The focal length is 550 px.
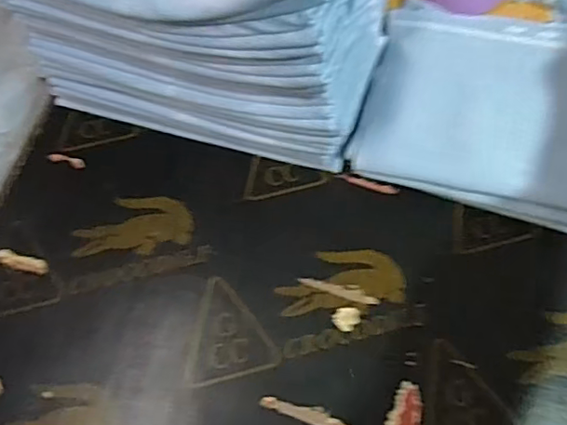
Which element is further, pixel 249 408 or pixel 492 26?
pixel 492 26

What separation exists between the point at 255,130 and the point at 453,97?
195 millimetres

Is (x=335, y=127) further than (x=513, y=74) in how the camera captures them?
No

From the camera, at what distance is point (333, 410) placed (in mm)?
467

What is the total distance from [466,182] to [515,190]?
0.041 meters

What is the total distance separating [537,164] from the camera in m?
0.491

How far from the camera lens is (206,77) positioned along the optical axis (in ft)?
1.400

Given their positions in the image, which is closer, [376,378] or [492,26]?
[376,378]

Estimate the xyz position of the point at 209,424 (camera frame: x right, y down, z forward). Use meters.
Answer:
(-0.059, 0.164, 0.464)

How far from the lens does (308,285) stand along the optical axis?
495mm

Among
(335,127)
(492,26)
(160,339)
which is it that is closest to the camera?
(335,127)

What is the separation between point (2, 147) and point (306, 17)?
1.526 ft

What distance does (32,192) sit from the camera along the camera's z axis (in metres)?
0.535

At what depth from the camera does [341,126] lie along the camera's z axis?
438 mm

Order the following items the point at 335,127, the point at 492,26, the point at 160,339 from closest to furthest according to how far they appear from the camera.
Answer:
the point at 335,127 < the point at 160,339 < the point at 492,26

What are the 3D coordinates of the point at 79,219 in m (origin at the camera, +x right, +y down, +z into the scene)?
(-0.191, 0.004, 0.518)

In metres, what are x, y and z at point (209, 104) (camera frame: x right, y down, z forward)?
(-0.064, -0.095, 0.466)

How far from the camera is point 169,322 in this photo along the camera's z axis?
491 mm

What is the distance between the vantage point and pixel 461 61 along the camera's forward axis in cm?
52.5

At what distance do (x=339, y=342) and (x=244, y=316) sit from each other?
8.3 cm

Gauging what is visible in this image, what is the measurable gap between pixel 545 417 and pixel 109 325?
0.366 m

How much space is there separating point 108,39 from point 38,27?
8.0 cm

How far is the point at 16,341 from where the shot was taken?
487 millimetres
